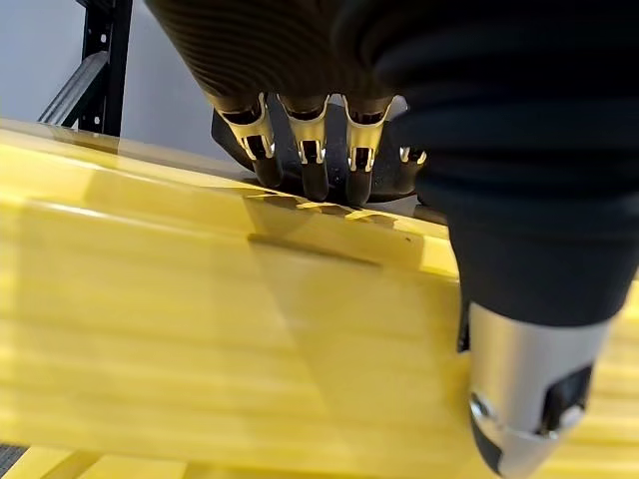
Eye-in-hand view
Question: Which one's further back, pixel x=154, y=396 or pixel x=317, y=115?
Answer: That would be pixel x=317, y=115.

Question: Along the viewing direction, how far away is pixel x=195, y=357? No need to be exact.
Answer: 3 in, roughly.

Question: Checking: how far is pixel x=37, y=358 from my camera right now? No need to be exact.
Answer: The depth is 3 in.

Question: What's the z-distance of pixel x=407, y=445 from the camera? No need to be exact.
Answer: Maybe 3 in.

